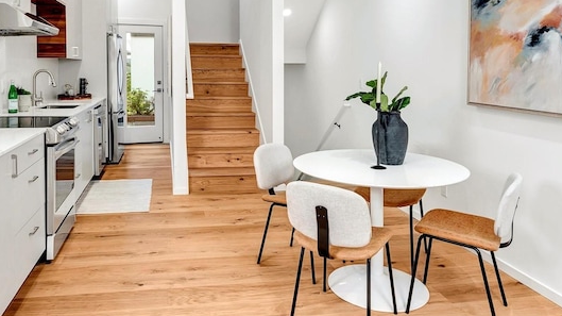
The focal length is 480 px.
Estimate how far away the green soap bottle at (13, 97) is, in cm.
402.0
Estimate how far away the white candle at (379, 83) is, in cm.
260.5
